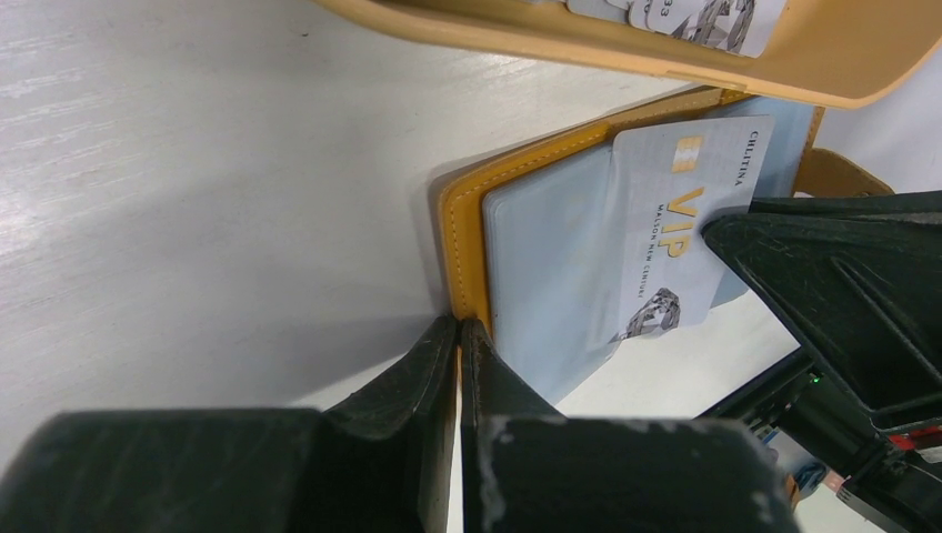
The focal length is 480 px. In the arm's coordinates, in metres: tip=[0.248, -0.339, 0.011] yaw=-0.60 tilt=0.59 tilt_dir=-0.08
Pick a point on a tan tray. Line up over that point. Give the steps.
Tan tray: at (849, 47)
Spot straight below the gripper: (458, 321)
Offset right in the image ≈ 0.114 m
Offset up in the image ≈ 0.073 m
Image right, in the arm's axes = (cos(yaw), sin(yaw)) = (cos(-0.60), sin(-0.60)) = (0.825, -0.565)
Image up, in the arm's axes = (-sin(yaw), cos(yaw)) = (0.565, 0.825)
Move = offset right × image right + offset up × image up = 0.114 × (0.825, -0.565) + 0.073 × (0.565, 0.825) = (0.135, -0.004) m
Goal = tip + move = (0.248, -0.339) + (0.135, -0.004) = (0.383, -0.343) m
Length of the move = √(0.135² + (-0.004)²) = 0.135 m
Lined up to begin with (within 0.02 m)? 0.135 ≥ 0.02, so no
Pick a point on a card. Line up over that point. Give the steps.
Card: at (688, 163)
Spot straight below the gripper: (458, 321)
Offset right in the image ≈ 0.075 m
Offset up in the image ≈ 0.041 m
Image right, in the arm's axes = (cos(yaw), sin(yaw)) = (cos(-0.60), sin(-0.60)) = (0.825, -0.565)
Image up, in the arm's axes = (-sin(yaw), cos(yaw)) = (0.565, 0.825)
Move = offset right × image right + offset up × image up = 0.075 × (0.825, -0.565) + 0.041 × (0.565, 0.825) = (0.085, -0.009) m
Goal = tip + move = (0.248, -0.339) + (0.085, -0.009) = (0.333, -0.348) m
Length of the move = √(0.085² + (-0.009)²) = 0.085 m
Lined up to begin with (within 0.02 m)? 0.085 ≥ 0.02, so no
